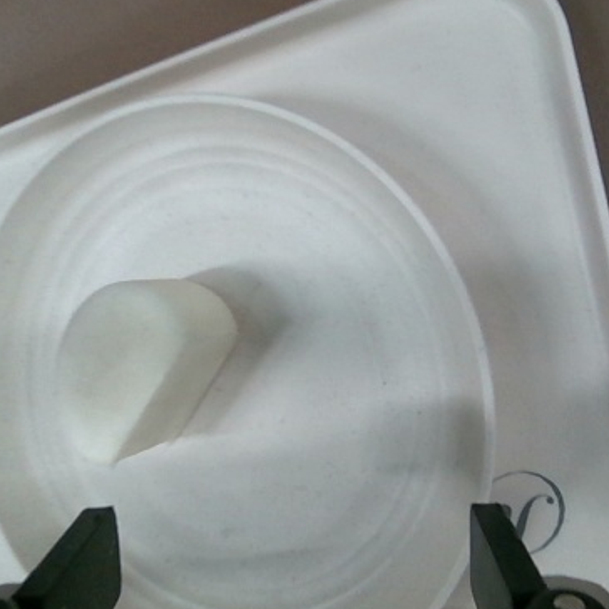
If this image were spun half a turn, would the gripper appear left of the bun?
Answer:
Yes.
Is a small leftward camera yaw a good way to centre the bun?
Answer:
Yes.
